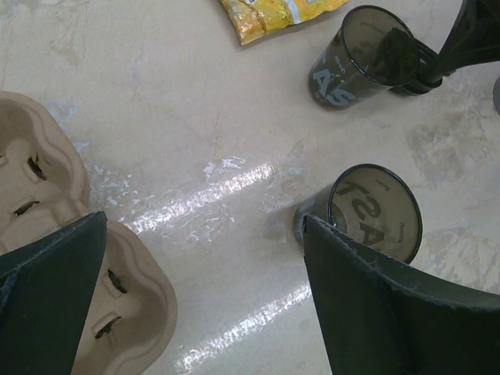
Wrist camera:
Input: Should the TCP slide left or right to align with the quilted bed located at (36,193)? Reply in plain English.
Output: This image doesn't seem to have a quilted bed in it.
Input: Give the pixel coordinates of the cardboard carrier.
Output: (12,180)
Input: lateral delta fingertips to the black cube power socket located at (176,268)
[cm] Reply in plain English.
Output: The camera can't see the black cube power socket from here.
